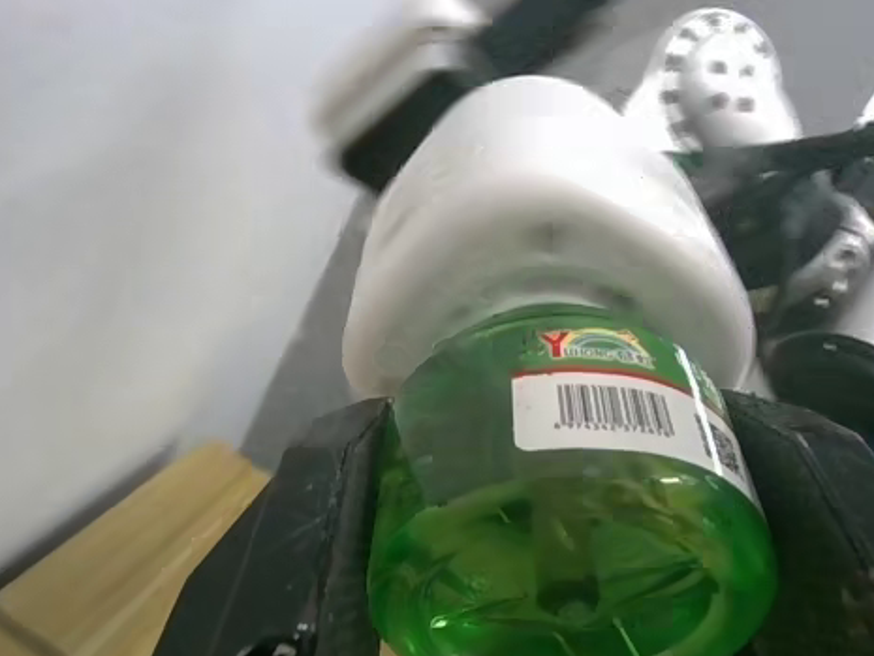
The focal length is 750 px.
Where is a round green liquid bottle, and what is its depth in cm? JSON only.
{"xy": [574, 546], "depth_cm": 7.3}
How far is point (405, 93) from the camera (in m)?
0.16
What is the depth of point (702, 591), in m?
0.08
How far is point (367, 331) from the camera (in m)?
0.10
